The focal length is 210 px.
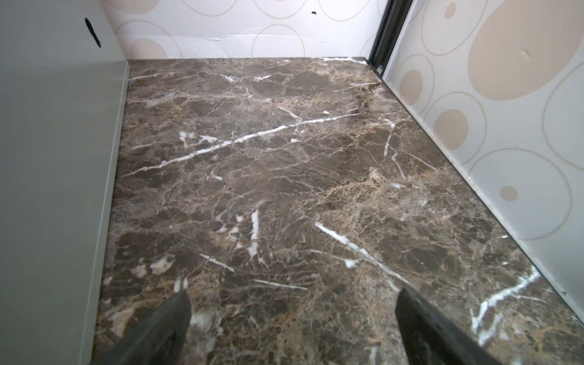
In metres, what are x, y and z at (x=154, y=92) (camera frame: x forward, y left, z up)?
(0.281, 0.182, 0.112)

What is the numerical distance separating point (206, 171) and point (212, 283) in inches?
3.97

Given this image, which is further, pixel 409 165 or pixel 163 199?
pixel 409 165

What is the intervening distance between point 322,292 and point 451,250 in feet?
0.400

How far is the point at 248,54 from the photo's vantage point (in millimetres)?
393

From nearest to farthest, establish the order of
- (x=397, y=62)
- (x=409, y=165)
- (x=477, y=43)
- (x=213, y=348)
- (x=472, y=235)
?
(x=213, y=348)
(x=472, y=235)
(x=409, y=165)
(x=477, y=43)
(x=397, y=62)

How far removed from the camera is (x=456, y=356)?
0.197 ft

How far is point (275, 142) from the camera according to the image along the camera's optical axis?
24.4 cm

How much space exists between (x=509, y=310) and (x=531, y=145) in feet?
0.592

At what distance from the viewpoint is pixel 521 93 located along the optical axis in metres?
0.236

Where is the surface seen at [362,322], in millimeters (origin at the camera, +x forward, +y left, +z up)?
(148, -49, -91)

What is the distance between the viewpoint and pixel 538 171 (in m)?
0.230

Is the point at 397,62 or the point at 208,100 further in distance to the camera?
the point at 397,62

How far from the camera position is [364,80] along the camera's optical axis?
34.5 cm

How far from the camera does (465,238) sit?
192 mm

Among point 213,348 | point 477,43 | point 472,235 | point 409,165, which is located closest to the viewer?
point 213,348

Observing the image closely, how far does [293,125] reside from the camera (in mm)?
265

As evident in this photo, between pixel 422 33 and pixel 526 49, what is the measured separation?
16.2cm

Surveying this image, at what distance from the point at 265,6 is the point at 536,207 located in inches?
17.74

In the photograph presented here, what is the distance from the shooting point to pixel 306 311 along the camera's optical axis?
0.491 feet

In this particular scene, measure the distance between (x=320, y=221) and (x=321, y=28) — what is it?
1.177 feet

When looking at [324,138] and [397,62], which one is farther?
[397,62]

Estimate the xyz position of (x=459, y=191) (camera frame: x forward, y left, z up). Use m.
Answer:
(0.225, -0.179, -0.009)
